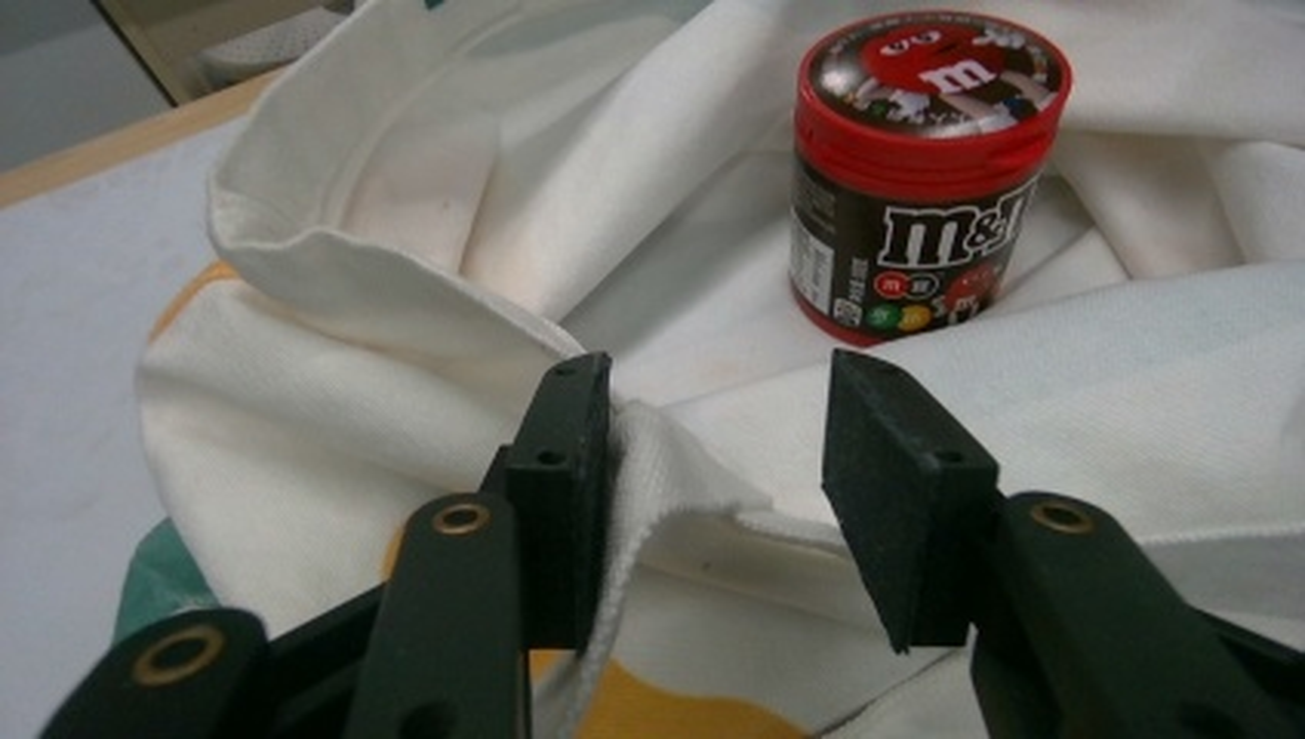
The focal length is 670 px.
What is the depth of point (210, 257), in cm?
27.8
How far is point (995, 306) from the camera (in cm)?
19.7
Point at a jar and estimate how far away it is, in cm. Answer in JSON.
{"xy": [927, 170], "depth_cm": 15.1}
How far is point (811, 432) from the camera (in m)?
0.15
